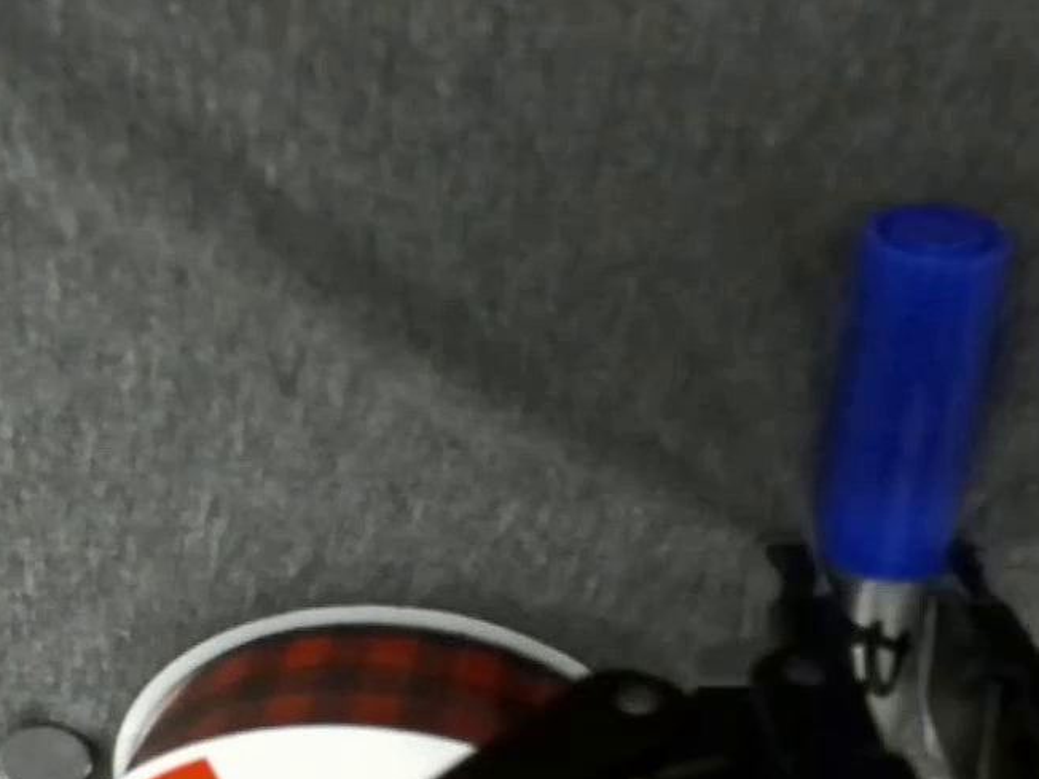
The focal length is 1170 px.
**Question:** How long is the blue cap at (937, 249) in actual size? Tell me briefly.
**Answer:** Around 0.049 meters, longest side.

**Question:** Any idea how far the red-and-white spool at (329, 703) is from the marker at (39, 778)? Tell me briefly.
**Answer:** 0.061 meters

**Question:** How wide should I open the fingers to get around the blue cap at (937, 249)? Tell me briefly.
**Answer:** Around 0.018 meters across.

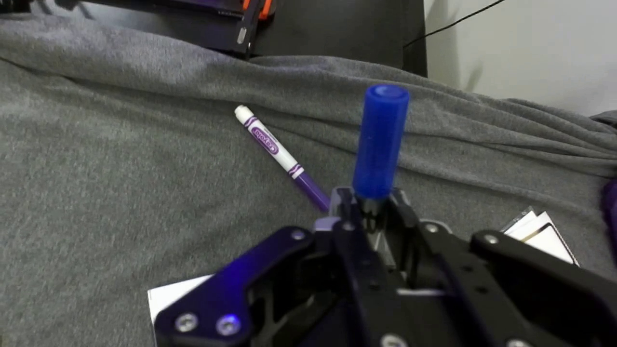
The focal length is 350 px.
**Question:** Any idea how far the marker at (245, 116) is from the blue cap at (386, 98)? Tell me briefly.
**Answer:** 0.237 meters

